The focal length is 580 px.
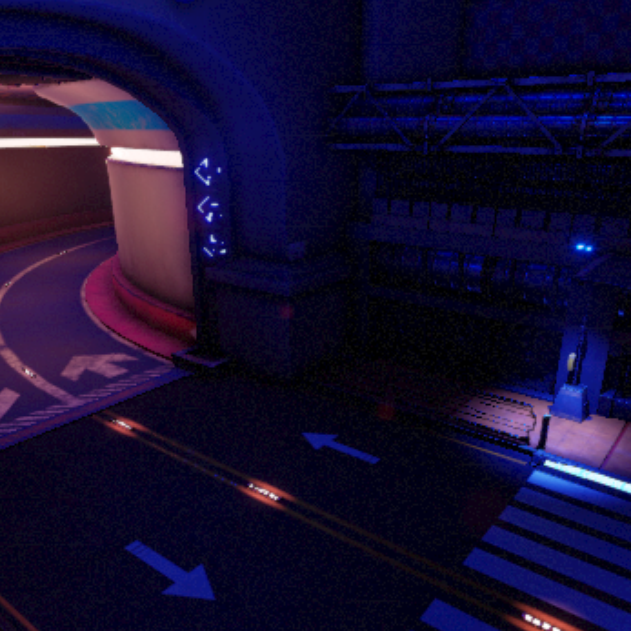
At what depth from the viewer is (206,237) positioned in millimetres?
24221

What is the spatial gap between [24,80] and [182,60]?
25.6ft

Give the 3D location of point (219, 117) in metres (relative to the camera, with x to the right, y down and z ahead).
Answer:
(-3.42, -6.98, 21.42)

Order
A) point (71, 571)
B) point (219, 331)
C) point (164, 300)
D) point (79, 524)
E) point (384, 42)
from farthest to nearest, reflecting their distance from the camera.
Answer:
1. point (164, 300)
2. point (219, 331)
3. point (384, 42)
4. point (79, 524)
5. point (71, 571)

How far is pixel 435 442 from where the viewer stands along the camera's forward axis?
18.3 metres

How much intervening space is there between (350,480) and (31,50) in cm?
1469

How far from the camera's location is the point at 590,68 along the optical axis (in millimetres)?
20648

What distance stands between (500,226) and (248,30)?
10.4 meters

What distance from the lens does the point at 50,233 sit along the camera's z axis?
183 ft

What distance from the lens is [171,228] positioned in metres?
26.8

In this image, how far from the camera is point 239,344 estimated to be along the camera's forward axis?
944 inches

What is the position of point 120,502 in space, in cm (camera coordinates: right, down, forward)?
(-521, 507, 1542)

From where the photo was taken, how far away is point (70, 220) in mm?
58662

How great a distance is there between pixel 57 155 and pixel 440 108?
4766 cm

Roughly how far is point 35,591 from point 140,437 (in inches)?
267

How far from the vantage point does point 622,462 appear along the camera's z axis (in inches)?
660

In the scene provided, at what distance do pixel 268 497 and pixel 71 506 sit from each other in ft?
17.0

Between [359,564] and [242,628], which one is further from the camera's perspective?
[359,564]

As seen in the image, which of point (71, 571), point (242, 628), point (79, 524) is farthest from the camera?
point (79, 524)

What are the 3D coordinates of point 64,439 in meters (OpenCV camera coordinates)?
(-8.09, 4.06, 18.74)

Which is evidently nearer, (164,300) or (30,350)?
(30,350)

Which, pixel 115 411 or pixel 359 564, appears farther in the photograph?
pixel 115 411

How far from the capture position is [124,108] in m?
24.9
